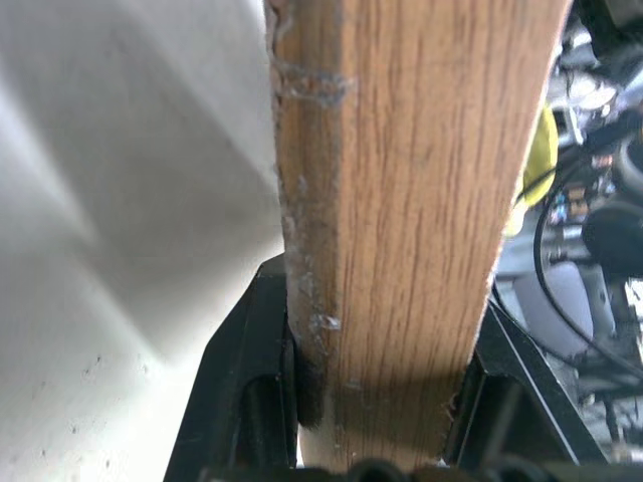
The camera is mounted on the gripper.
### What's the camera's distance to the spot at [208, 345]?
~0.064 m.

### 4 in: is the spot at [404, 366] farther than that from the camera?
No.

